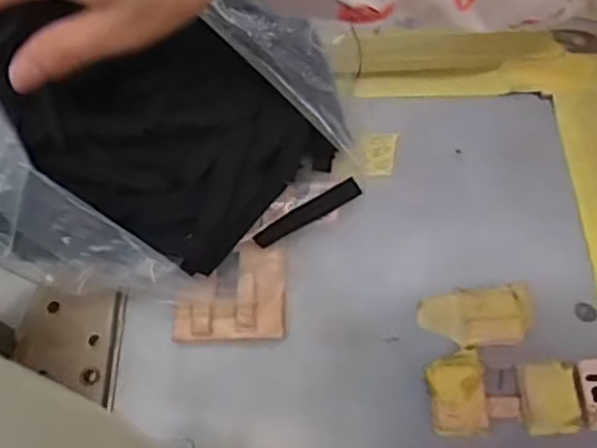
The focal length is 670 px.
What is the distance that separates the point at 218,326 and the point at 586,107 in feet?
0.683

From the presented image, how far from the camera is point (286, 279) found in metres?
0.288

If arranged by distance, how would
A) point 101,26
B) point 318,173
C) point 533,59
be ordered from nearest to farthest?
1. point 101,26
2. point 318,173
3. point 533,59

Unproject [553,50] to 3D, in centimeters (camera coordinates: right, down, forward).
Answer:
(13.3, -9.1, 34.3)

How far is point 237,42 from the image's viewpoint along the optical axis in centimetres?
31.3

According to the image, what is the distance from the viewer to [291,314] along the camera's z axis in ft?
0.932

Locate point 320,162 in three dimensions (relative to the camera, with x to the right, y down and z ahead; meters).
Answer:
(0.010, -0.029, 0.311)

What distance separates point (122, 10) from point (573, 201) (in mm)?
213

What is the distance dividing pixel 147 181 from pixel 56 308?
68mm

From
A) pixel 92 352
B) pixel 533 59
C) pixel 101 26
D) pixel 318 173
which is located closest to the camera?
pixel 101 26

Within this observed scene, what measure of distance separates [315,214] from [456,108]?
0.314 feet

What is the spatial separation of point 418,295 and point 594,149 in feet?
0.377

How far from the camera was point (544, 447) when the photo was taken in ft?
0.847

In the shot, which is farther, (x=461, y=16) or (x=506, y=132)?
(x=506, y=132)

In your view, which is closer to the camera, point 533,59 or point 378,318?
point 378,318

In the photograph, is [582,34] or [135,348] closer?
[135,348]

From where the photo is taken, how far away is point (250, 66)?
311 mm

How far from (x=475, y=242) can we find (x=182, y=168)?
5.43 inches

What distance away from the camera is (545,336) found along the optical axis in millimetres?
279

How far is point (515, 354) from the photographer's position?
0.275 meters

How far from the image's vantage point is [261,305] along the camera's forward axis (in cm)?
28.4

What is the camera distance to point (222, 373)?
10.83 inches

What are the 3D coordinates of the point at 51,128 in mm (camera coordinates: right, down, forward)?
(-112, -43, 303)
